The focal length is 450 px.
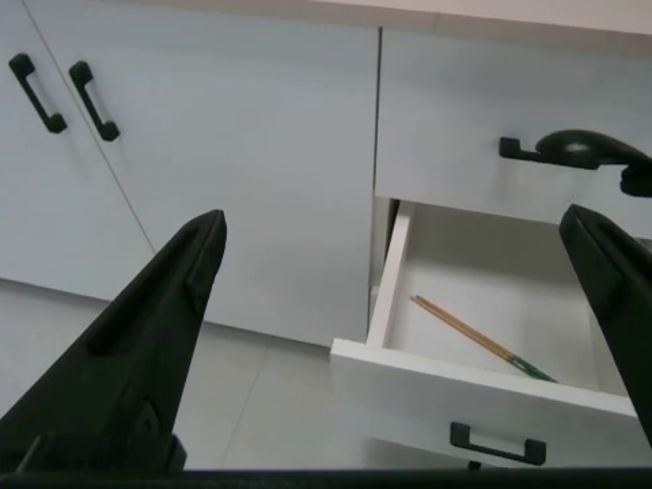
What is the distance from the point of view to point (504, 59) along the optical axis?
39.9 centimetres

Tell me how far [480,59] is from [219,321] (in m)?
0.720

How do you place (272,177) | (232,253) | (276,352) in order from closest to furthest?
(272,177) → (232,253) → (276,352)

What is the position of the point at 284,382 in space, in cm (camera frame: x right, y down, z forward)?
(-8.7, 29.5, 96.2)

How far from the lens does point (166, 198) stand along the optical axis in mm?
690

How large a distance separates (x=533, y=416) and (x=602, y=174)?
0.266 m

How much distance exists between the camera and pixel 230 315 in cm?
90.2

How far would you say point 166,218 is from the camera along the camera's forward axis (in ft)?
2.376

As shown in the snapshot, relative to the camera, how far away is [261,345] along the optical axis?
1.021 m

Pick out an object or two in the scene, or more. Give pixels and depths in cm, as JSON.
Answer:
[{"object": "thin wooden chopstick", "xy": [477, 338], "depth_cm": 61.5}, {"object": "white drawer", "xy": [387, 294], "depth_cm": 51.5}]

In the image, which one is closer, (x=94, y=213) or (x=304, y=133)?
(x=304, y=133)

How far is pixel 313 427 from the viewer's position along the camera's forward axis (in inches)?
35.50

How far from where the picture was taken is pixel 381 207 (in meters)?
0.586

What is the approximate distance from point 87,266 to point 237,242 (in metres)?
0.382

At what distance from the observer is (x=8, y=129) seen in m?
0.679

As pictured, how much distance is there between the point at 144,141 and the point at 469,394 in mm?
510

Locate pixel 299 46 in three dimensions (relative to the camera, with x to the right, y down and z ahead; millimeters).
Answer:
(-26, -197, 452)

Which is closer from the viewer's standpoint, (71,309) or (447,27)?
(447,27)
